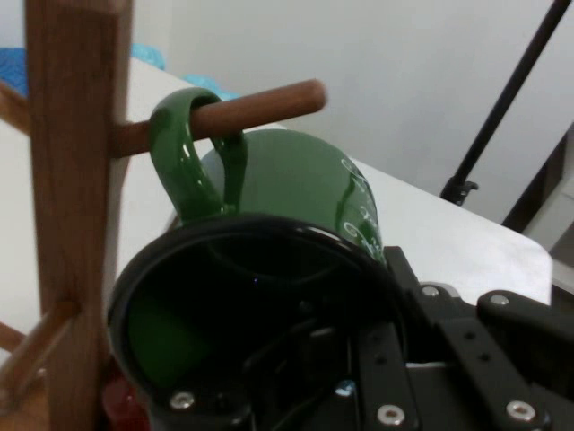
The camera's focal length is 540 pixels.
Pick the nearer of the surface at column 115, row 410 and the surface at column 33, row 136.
surface at column 33, row 136
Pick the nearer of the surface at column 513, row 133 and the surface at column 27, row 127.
surface at column 27, row 127
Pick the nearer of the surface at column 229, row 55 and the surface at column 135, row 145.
surface at column 135, row 145
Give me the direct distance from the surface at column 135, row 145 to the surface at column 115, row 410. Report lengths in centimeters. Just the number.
13.2
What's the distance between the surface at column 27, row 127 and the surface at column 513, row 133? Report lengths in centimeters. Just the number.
91.2
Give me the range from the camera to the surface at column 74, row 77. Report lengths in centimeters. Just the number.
14.2
